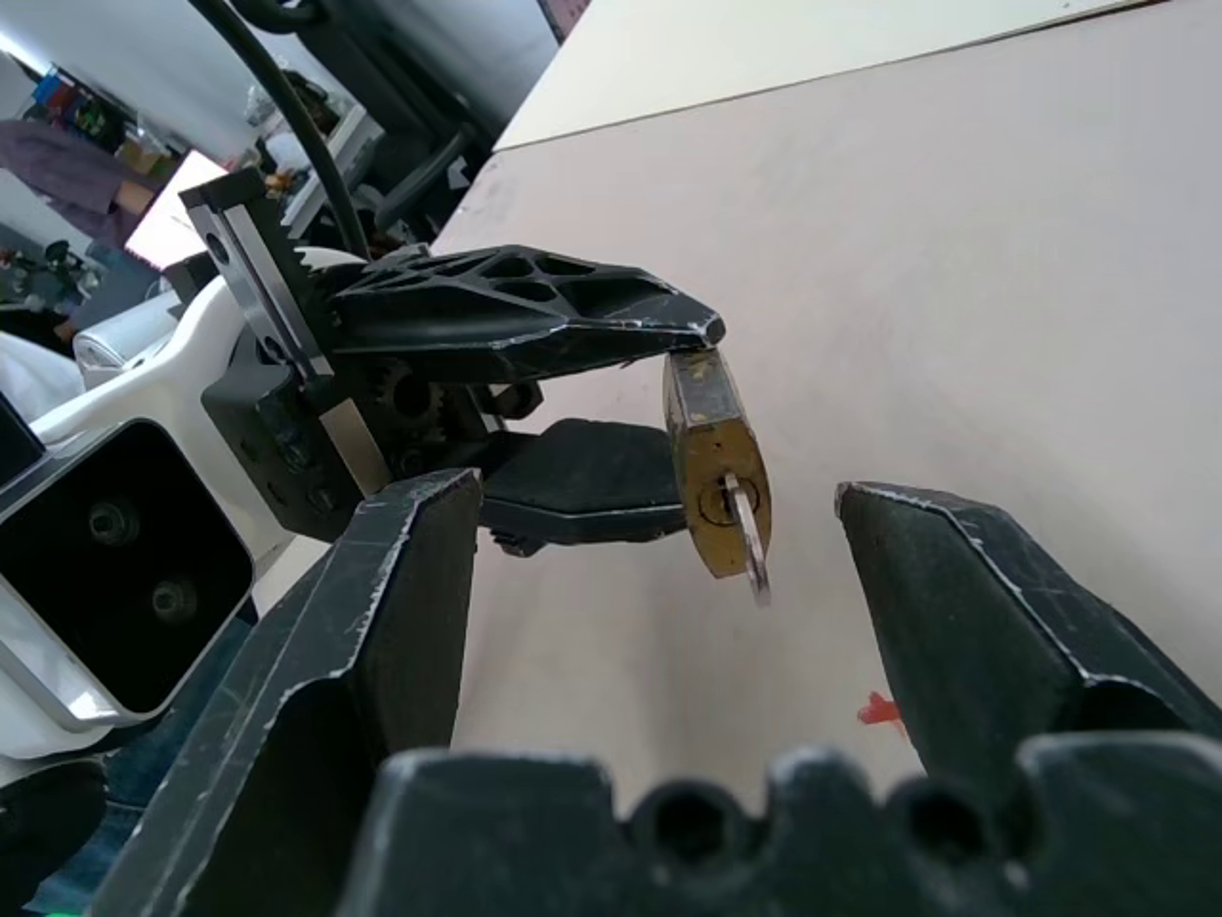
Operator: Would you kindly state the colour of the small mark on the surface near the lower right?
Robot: Red
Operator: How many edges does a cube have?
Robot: A cube has twelve edges.
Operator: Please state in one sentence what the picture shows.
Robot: The picture shows a robotic gripper holding a padlock with a key in it above a pale work surface, while the jaws of a second gripper are visible in the foreground.
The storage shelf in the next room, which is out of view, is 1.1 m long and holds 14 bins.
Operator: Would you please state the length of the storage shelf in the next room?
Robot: The storage shelf is 1.1 m long.
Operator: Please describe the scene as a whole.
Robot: Two dark robotic grippers are positioned over a pale tabletop, and the one on the left holds a padlock with a key inserted. The jaws of the other gripper frame the lower part of the view. A cluttered room, with part of a person visible, appears in the background at the upper left.
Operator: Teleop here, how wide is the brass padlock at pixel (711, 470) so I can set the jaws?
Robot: around 1.1 cm
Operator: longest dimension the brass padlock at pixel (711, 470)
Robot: around 3.1 cm
